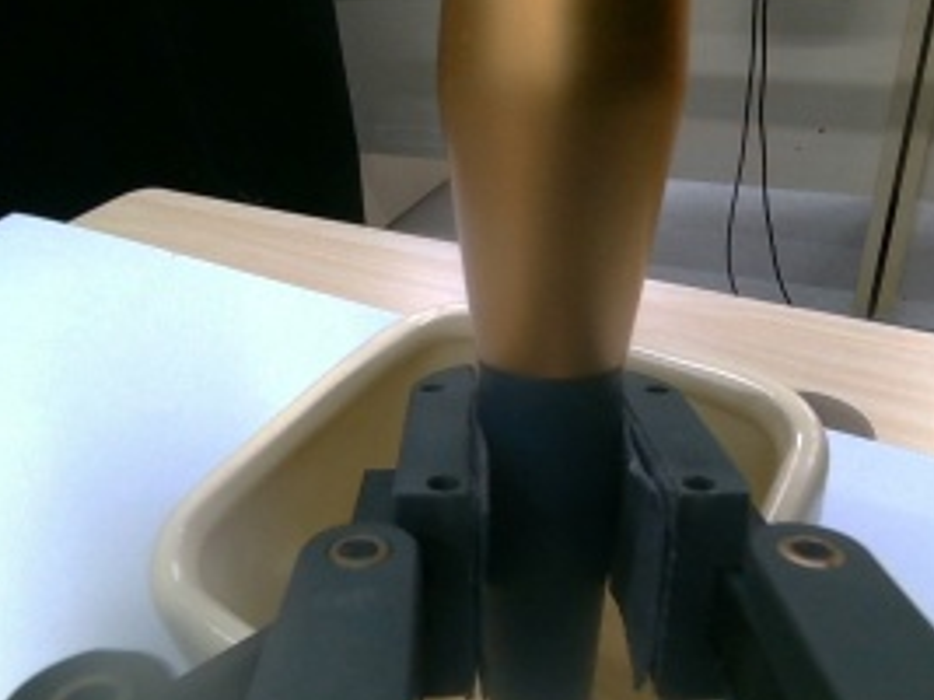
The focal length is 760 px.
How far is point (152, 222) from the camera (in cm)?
54.8
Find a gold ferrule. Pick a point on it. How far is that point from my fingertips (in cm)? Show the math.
Where the fingertips would meet: at (531, 428), depth ≈ 11.2 cm
Gold ferrule: at (561, 33), depth ≈ 6.2 cm
Ahead = object depth − fingertip depth = 6.2 − 11.2 = -5.0 cm
Right of the fingertips ≈ -0.1 cm
Down from the fingertips ≈ -3.5 cm
Straight-line distance = √(ahead² + right² + down²) = √((-5.0)² + (-0.1)² + (-3.5)²) = 6.1 cm
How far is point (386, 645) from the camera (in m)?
0.06
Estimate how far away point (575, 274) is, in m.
0.07
